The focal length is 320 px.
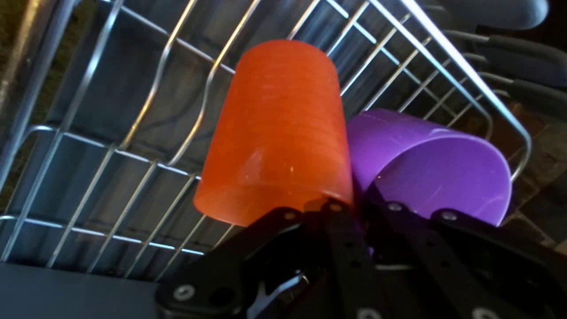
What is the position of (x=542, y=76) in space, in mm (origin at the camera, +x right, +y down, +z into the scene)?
(161, -53, 203)

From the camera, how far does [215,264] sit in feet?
0.309

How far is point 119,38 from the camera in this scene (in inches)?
7.64

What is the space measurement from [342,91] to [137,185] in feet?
0.600

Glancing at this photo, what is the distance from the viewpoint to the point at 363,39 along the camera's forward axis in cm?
24.8

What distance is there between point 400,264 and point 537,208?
1.047 ft

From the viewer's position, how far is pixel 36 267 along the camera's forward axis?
0.839 feet

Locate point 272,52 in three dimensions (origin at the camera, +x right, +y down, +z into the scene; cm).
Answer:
(-0.7, -5.9, 17.8)

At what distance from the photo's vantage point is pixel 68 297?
24.9cm

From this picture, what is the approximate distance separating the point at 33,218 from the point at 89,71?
0.127m

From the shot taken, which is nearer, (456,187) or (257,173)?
(257,173)

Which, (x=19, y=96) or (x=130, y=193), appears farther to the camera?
(x=130, y=193)

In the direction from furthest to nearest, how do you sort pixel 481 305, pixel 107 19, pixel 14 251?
pixel 14 251
pixel 107 19
pixel 481 305

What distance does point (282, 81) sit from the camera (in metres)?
0.164

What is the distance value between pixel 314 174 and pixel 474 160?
0.107 meters

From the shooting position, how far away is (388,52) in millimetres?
258

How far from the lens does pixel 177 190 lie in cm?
27.8

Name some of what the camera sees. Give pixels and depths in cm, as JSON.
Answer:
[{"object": "purple cup", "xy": [390, 133], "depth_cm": 16.8}, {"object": "orange cup", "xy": [275, 128], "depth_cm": 14.7}]
